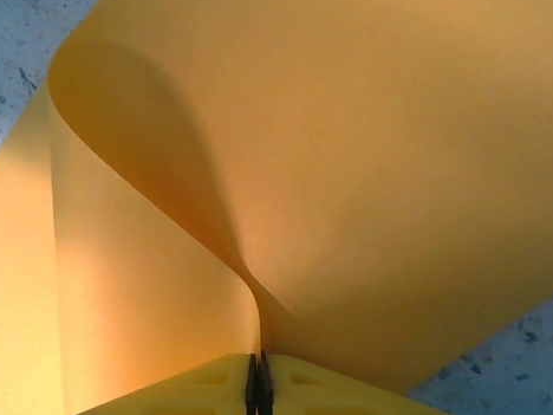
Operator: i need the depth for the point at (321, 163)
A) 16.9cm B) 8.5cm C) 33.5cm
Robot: B
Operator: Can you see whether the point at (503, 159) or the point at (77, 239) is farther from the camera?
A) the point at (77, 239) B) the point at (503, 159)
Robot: A
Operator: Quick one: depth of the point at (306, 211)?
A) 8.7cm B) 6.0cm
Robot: A
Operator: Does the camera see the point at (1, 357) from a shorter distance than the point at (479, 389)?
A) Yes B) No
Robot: B
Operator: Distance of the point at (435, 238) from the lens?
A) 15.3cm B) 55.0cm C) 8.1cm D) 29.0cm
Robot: C
